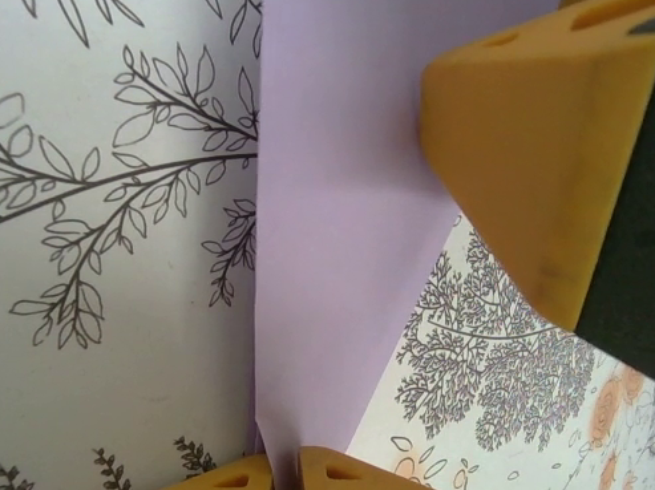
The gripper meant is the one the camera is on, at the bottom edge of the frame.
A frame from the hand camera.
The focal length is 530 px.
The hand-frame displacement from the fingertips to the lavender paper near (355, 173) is 1.1 centimeters right, 5.1 centimeters up and 1.6 centimeters forward.
